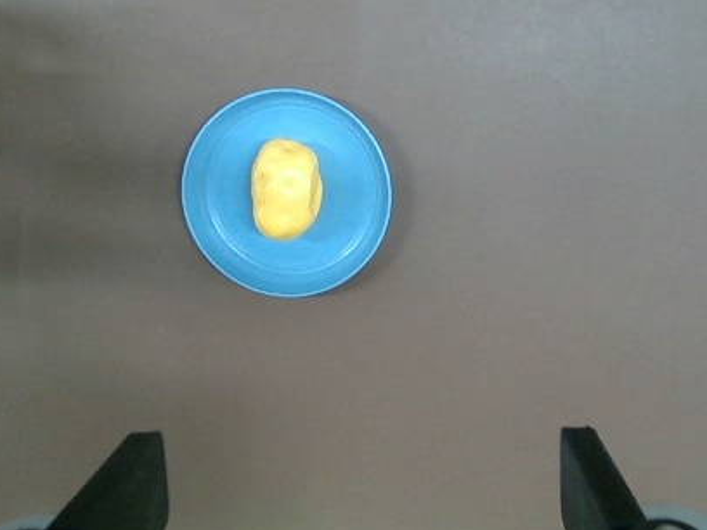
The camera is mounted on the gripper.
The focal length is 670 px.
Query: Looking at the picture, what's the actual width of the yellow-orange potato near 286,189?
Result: About 6.3 centimeters.
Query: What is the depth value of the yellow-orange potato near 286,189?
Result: About 59.3 centimeters.
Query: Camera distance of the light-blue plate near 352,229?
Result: About 64.6 centimeters.
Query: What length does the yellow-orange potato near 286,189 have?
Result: About 9.1 centimeters.
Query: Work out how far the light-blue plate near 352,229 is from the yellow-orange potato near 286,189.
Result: About 8.4 centimeters.
